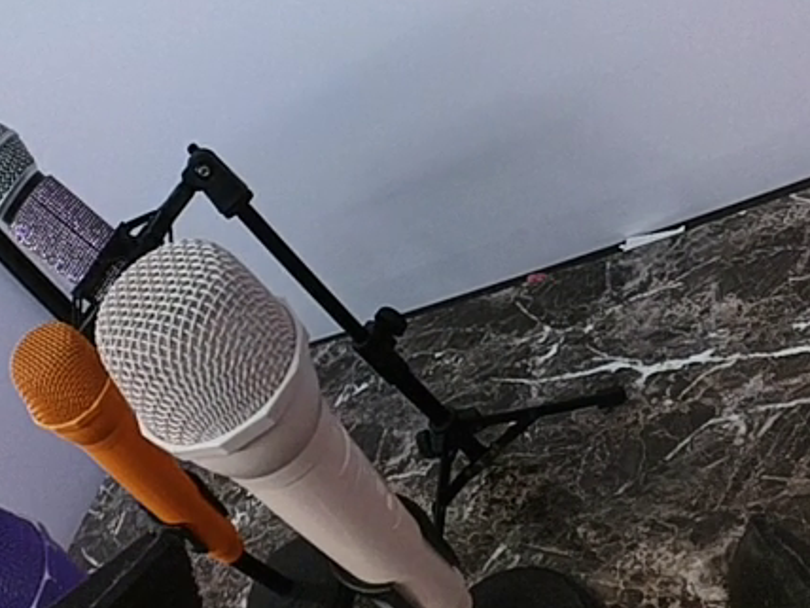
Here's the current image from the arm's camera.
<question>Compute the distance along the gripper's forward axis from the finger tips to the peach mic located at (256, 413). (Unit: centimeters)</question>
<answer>5 cm</answer>
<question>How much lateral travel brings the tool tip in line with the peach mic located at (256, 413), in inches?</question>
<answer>left 2 in</answer>
